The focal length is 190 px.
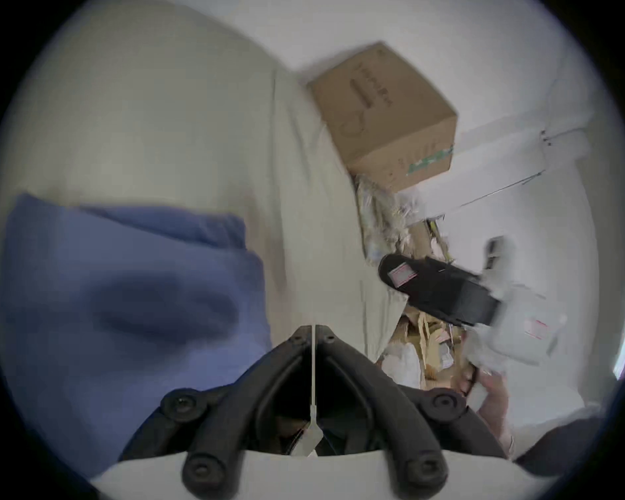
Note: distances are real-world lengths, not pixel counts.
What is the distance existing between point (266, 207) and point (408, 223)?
1.138 metres

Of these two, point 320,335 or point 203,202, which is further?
point 203,202

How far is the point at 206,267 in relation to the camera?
0.133m

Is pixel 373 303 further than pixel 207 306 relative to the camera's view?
Yes

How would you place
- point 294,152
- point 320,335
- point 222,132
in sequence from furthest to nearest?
point 294,152, point 222,132, point 320,335

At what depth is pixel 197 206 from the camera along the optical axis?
15.1 centimetres

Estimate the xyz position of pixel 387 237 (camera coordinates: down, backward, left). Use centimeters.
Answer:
(-4.3, -63.1, -26.5)

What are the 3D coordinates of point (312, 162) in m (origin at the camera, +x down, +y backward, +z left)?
(-0.201, -0.404, 0.001)

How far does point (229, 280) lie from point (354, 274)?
0.303 m

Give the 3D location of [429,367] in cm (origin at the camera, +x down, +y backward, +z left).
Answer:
(85.4, -102.5, -85.4)

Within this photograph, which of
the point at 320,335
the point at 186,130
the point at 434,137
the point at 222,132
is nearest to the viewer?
the point at 320,335

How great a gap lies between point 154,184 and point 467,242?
343.3 centimetres

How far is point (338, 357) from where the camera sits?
7.4cm

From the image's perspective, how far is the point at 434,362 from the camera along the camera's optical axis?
1.097 metres

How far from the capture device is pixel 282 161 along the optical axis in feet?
0.982

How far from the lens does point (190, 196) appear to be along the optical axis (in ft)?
0.485

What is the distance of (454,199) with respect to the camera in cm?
231.8

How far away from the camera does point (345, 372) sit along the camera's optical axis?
6.5 cm

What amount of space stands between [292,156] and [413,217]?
1.036 meters

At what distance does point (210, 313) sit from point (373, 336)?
0.373 meters

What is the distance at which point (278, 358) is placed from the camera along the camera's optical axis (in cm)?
7.2

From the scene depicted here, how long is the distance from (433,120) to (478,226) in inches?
111.97
